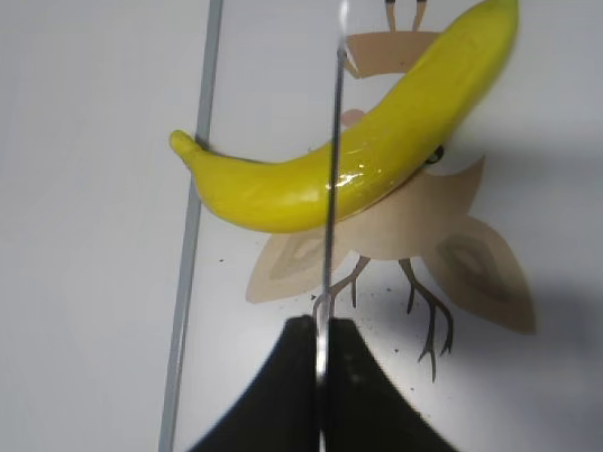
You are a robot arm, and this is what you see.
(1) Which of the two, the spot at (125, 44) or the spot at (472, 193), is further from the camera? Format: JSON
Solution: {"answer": "spot at (125, 44)"}
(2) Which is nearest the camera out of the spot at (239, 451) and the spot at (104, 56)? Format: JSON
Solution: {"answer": "spot at (239, 451)"}
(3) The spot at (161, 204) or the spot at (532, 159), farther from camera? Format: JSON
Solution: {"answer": "spot at (161, 204)"}
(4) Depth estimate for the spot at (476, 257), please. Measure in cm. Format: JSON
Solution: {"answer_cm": 26}
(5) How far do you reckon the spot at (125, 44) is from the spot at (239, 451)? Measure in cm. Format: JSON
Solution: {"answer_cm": 30}
